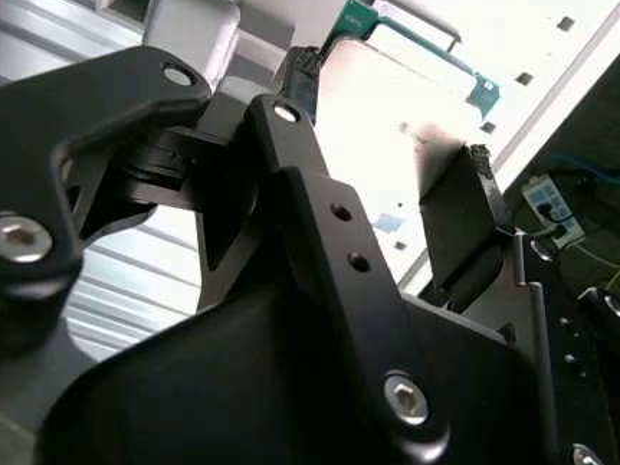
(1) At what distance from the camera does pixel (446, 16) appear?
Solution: 328 mm.
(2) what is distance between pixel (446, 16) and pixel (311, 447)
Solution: 313 mm.
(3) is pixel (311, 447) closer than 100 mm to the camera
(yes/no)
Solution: Yes.
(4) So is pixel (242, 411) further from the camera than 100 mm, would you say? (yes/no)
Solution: No.
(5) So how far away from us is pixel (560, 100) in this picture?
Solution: 363 mm.
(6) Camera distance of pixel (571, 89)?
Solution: 358 mm.
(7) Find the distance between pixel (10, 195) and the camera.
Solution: 69 mm.
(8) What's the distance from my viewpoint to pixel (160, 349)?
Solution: 67 mm.
